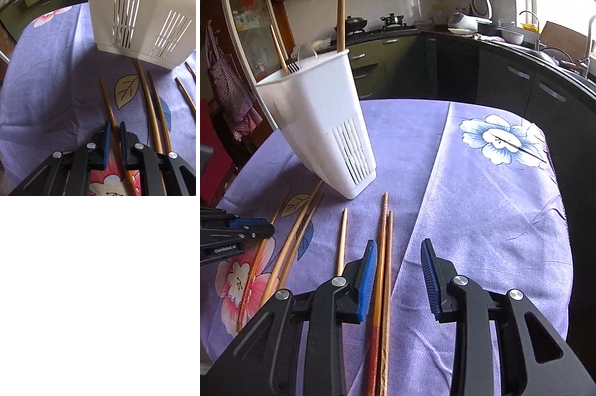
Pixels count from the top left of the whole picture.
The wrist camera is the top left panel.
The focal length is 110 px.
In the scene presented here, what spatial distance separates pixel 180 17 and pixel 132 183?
0.19 meters

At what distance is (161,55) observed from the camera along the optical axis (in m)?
0.12

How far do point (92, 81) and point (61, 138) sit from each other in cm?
8.7

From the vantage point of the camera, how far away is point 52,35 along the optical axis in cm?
19.2

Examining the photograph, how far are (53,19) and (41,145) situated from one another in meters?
0.29

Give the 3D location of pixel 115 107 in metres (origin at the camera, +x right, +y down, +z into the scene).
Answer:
(0.022, 0.011, 0.134)

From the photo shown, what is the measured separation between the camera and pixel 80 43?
172 millimetres

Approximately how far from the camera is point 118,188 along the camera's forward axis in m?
0.10

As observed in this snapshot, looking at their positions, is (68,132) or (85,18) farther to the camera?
(85,18)

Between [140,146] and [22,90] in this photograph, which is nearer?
[140,146]

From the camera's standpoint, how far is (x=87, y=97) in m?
0.14

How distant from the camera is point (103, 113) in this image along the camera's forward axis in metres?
0.13

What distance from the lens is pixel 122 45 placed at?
0.13m

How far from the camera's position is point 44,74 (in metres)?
0.16

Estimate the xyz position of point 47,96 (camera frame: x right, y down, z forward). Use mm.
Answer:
(-74, -2, 149)

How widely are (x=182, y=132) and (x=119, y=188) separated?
0.380 ft

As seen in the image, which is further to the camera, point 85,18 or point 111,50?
point 85,18

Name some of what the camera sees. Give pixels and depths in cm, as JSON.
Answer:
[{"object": "white holder", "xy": [151, 17], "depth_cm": 7.6}, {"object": "tablecloth", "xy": [44, 74], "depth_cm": 16.2}]
